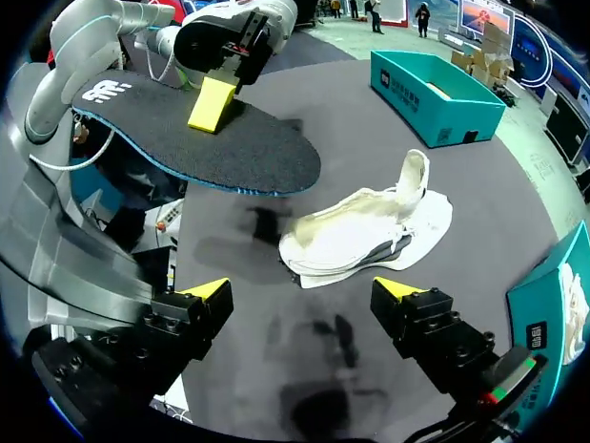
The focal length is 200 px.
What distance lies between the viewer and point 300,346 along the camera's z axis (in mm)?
261

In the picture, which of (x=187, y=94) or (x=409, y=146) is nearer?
(x=187, y=94)

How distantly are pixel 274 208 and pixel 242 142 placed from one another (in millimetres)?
254

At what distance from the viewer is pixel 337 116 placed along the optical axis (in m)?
0.496

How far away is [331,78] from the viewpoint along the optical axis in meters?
0.631

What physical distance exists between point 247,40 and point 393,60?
64.1cm

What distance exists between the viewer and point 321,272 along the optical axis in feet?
0.835

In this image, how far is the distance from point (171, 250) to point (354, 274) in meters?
0.660

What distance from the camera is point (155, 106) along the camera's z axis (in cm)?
10.2

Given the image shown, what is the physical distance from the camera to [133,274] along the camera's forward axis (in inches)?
20.75

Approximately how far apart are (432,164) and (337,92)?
40.4 centimetres

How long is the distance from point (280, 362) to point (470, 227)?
0.412m

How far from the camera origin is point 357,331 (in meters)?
0.256

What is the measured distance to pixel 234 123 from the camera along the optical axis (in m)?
0.135

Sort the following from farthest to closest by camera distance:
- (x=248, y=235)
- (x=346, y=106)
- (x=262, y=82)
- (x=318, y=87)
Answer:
(x=262, y=82), (x=318, y=87), (x=346, y=106), (x=248, y=235)

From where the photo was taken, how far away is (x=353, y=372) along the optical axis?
0.226 metres

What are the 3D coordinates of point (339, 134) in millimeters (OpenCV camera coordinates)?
(110, -214, 457)

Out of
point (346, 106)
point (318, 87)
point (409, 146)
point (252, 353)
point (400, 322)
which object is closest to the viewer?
point (400, 322)

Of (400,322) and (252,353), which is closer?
(400,322)

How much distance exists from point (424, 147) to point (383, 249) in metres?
0.329

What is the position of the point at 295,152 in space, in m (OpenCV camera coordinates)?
(0.000, -0.054, 0.153)

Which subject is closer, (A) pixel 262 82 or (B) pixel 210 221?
(B) pixel 210 221

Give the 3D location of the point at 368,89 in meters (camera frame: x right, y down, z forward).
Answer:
(0.252, -0.453, 0.555)
